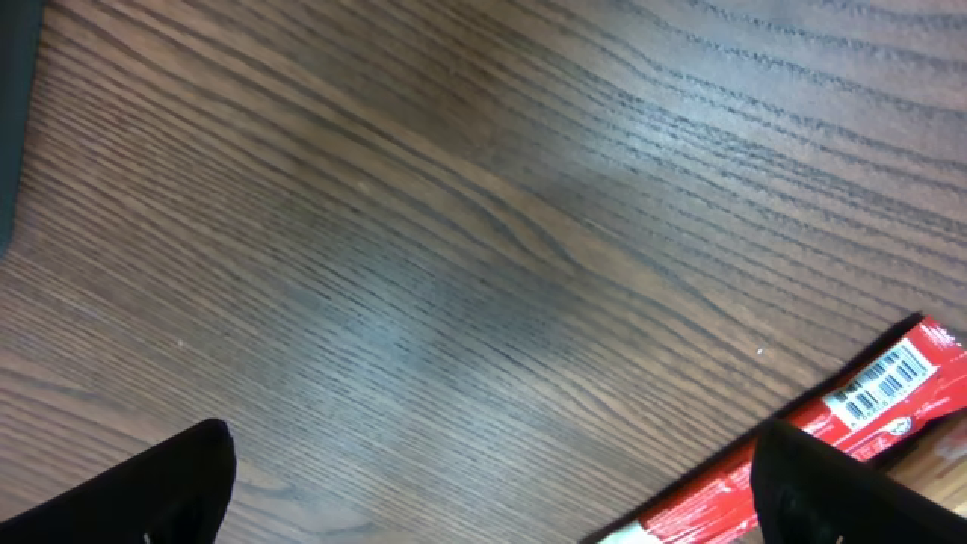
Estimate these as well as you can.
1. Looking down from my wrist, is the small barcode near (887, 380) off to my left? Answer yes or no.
no
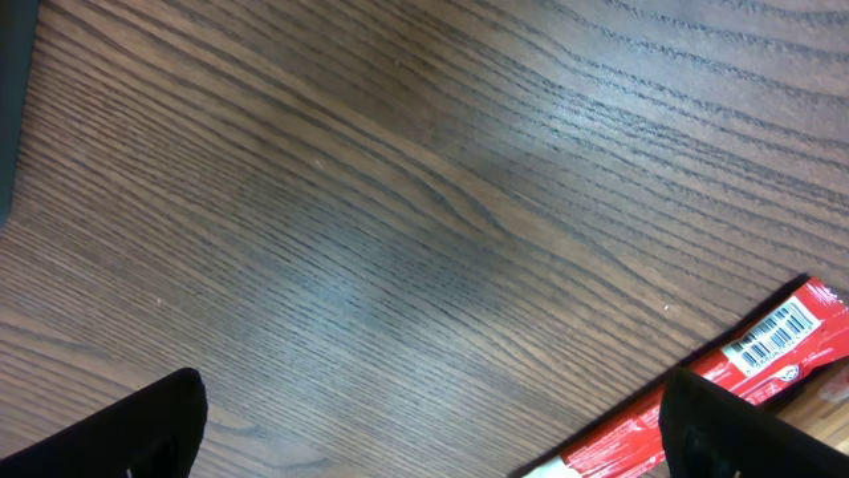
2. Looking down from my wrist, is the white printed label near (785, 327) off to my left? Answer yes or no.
no
